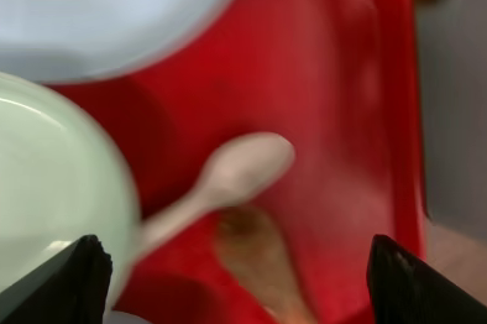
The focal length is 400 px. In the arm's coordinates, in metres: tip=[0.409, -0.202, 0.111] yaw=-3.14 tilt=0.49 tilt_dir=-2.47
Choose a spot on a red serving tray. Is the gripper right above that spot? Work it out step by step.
Red serving tray: pixel (297, 69)
Spot straight below the gripper: (147, 147)
Offset right in the image: about 0.084 m
Offset up in the image: about 0.038 m
Image right, in the arm's axes = (cos(yaw), sin(yaw)) = (cos(-3.14), sin(-3.14)) = (-1.000, -0.002)
Image up, in the arm's axes = (-sin(yaw), cos(yaw)) = (0.002, -1.000)
Move = offset right * image right + offset up * image up = 0.084 * (-1.000, -0.002) + 0.038 * (0.002, -1.000) = (-0.084, -0.038) m
Goal = tip + move = (0.409, -0.202) + (-0.084, -0.038) = (0.325, -0.240) m
Distance to move = sqrt((-0.084)^2 + (-0.038)^2) = 0.092 m
Lined up (within 0.02 m)? 0.092 >= 0.02, so no
